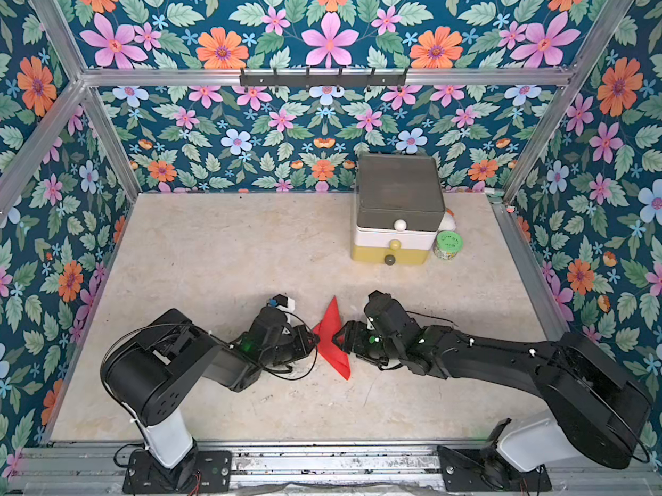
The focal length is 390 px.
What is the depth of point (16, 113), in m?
0.768
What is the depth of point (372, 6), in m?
0.834
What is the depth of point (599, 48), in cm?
87.8
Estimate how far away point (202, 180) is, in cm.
123.1
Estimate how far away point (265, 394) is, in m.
0.849
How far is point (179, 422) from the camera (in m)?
0.592
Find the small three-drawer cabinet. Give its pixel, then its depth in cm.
(399, 205), 91.8 cm
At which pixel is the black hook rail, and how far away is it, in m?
(275, 79), 0.946 m
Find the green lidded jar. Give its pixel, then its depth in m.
(448, 244), 1.045 m
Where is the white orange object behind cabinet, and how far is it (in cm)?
(449, 222), 109.5 cm
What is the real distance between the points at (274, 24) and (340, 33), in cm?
14.9
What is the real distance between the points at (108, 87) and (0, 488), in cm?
88.5
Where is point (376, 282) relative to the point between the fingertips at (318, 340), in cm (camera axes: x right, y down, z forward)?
15.9, -12.3, 10.5
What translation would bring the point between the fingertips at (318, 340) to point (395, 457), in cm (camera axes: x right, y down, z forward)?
14.7, 19.0, -14.9
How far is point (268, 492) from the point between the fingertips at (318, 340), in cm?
31.6
